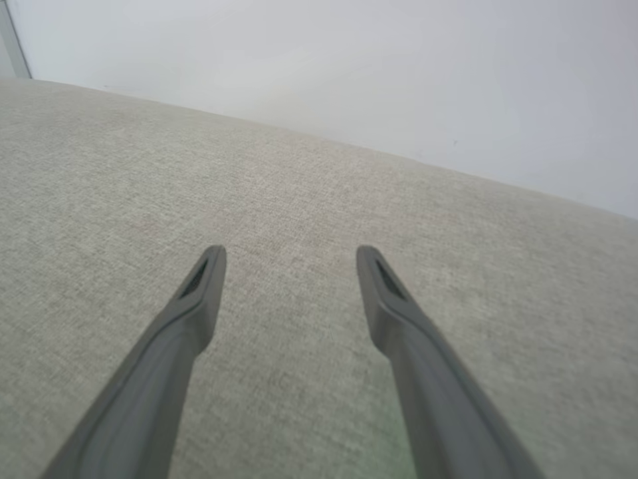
1. Point (129, 112) to point (192, 461), how far? In cm, please. Format: JSON
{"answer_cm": 31}
2. Point (407, 56) to point (492, 364), how far? In cm, please. Format: JSON
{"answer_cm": 42}
3. Point (385, 249) to point (571, 44), how far? In cm, please. Format: JSON
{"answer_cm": 38}
4. depth from camera for point (605, 20)
In cm, please. Format: JSON
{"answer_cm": 34}
5. Has point (407, 56) got more than 31 cm of space between it and the camera? Format: JSON
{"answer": true}
6. Which would the camera see as farther away: point (385, 249) or point (192, 461)? Format: JSON
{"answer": "point (385, 249)"}
7. Camera distance of point (492, 364)? In cm, please. Format: JSON
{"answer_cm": 12}
8. I need to know which is nearer the camera, point (571, 44) or point (129, 112). Format: JSON
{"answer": "point (129, 112)"}
